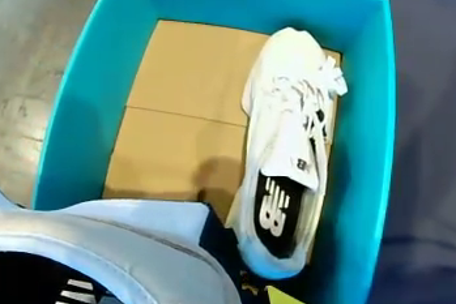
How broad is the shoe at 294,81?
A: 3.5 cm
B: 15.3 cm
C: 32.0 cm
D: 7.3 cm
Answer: D
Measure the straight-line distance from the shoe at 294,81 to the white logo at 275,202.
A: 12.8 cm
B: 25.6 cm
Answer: A
